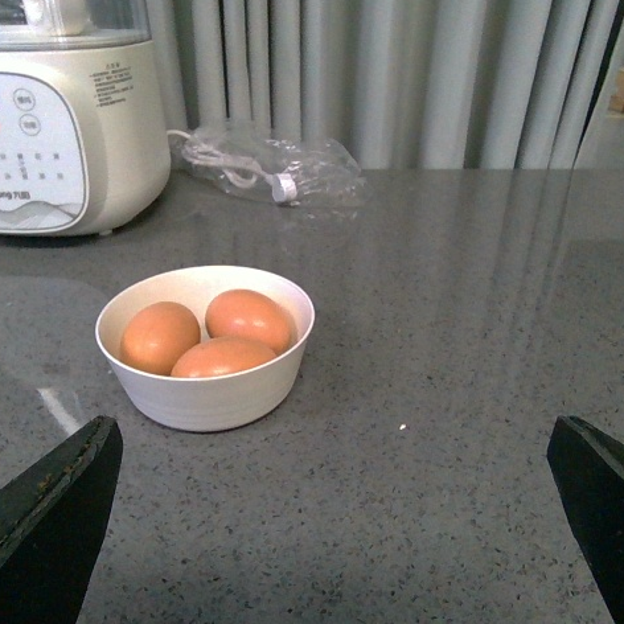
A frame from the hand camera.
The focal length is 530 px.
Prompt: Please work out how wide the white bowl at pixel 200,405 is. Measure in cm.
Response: About 10.2 centimetres

